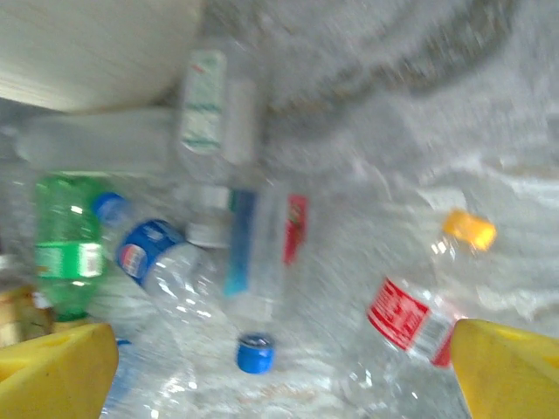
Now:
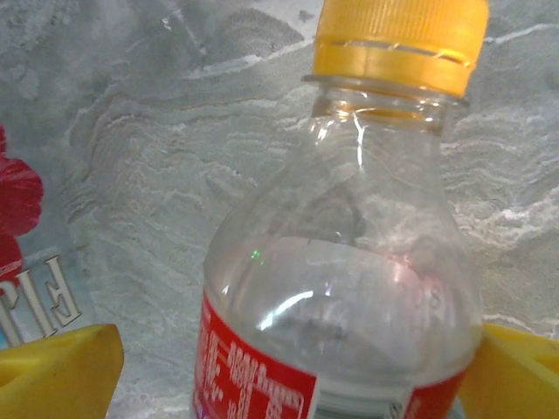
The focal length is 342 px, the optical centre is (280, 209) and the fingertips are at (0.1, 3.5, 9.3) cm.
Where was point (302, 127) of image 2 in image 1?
[424, 242]
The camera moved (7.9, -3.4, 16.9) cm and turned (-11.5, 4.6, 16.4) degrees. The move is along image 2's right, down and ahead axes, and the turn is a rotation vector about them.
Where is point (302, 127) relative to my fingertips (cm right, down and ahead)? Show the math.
In image 1: (424, 242)
Lens distortion: small
With the camera's turn undone = (424, 242) rotated by (11.5, -4.6, -16.4) degrees = (388, 137)
Shift in x = 388 − 302 = 86 px
Pixels from centre = 388 − 280 = 108 px
Depth = (focal length × move right − pixels from centre × move ahead) / shift = (342 × 7.9 − 108 × 16.9) / 86 = (2701.8 − 1825.2) / 86 = 876.6 / 86 = 10.2 cm
Right of the camera = (x − centre x) × depth / focal length = (302 − 280) × 10.2 / 342 = 0.7 cm
Down from the camera = (y − centre y) × depth / focal length = (127 − 209) × 10.2 / 342 = -2.4 cm
From the fingertips = (right, down, depth) − fingertips = (0.7, -2.4, 10.2) − (0.1, 3.5, 9.3) = (0.6, -5.9, 0.9) cm
Is that point where the fingertips would close? no
